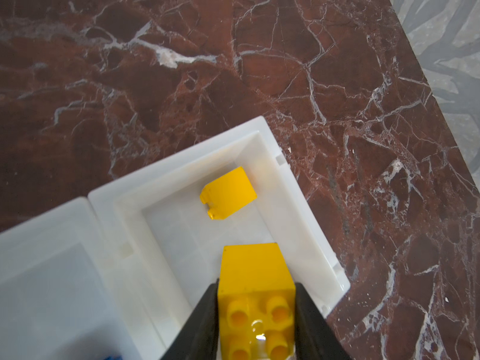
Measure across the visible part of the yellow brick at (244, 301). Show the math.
Physical size ~ 3.1 cm
Edge pixels: (218, 301), (294, 301)
Size in the image = 294 - 218 = 76 px
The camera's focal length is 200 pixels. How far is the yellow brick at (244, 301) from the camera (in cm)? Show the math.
Distance = focal length * physical size / size in the image = 200 * 3.1 / 76 = 8.2 cm
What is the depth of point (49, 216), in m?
0.101
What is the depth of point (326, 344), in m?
0.060
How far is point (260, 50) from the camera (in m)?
0.262
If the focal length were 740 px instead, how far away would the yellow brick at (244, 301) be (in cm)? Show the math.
Distance = focal length * physical size / size in the image = 740 * 3.1 / 76 = 30.2 cm
